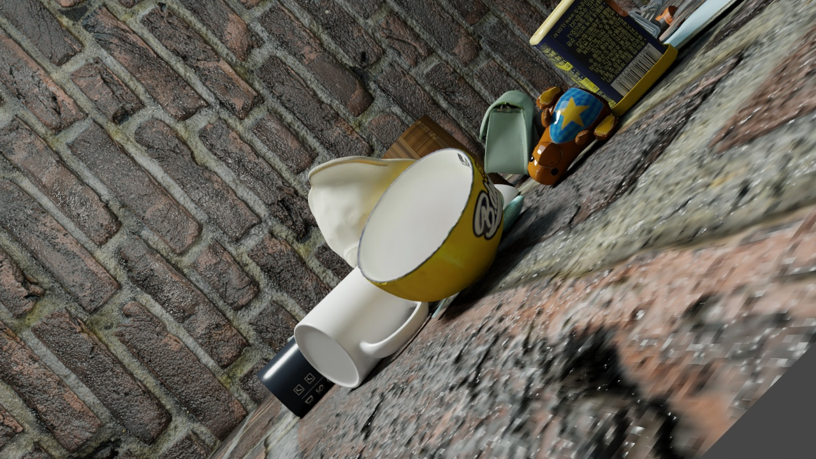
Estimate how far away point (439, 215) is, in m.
0.405
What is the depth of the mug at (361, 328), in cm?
50.9
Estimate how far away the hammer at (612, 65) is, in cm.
89.3
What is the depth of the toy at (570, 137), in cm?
52.7
